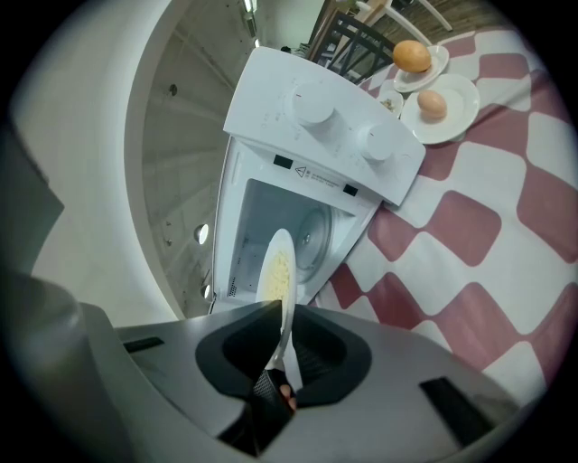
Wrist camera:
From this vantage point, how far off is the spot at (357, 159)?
12.8 centimeters
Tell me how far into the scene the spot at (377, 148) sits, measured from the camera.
10.8 centimeters
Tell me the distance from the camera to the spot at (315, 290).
30.3 centimeters
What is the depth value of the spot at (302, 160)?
15.1 centimeters
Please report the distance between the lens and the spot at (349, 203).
19.2 centimeters
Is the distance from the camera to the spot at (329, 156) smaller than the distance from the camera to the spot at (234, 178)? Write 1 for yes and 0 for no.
1
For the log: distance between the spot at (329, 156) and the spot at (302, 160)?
3.6 centimeters
